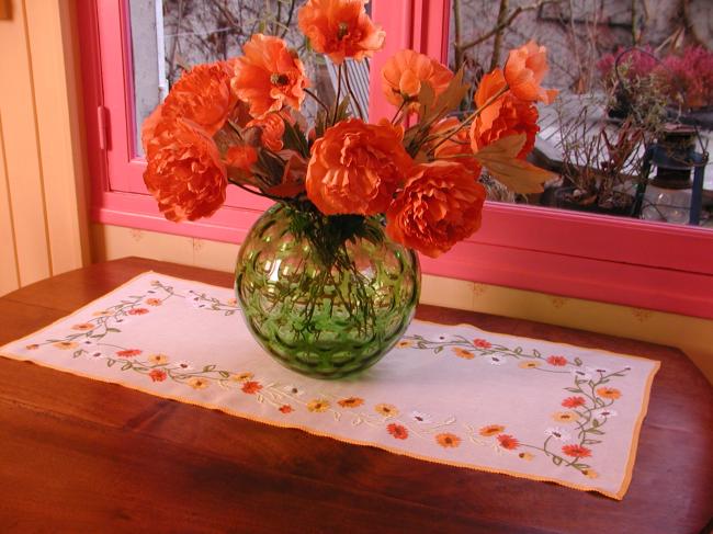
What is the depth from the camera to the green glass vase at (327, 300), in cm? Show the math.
Edges: (234, 287), (420, 287)
True size across the line of sight ≈ 25.9 cm
Size in pixels = 420 - 234 = 186 px
Focal length ≈ 800 px
Depth = focal length * true size / size in pixels = 800 * 25.9 / 186 = 111.4 cm
